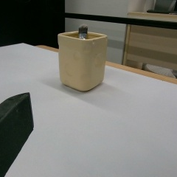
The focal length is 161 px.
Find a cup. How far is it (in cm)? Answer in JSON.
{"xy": [83, 60], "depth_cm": 29.7}
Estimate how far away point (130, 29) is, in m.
1.439
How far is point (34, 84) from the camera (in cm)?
36.1
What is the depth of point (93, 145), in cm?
20.8
